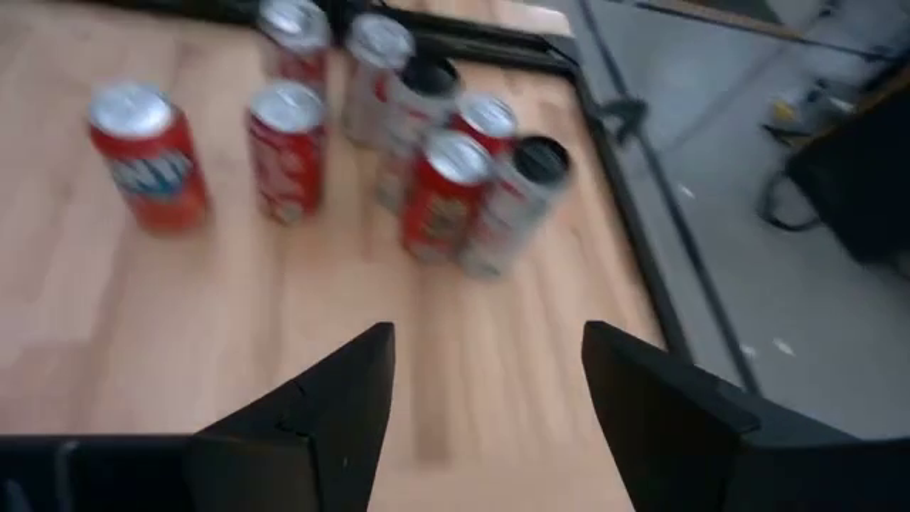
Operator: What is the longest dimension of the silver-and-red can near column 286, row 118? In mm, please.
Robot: about 131 millimeters
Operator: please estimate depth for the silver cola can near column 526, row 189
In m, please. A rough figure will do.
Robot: about 0.36 meters
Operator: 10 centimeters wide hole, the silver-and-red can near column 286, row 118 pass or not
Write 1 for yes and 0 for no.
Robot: 1
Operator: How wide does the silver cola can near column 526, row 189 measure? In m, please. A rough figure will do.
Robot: about 0.05 meters
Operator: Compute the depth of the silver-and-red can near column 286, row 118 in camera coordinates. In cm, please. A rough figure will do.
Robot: about 36 centimeters
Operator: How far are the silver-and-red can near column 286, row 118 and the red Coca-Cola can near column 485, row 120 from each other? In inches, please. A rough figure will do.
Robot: about 7 inches
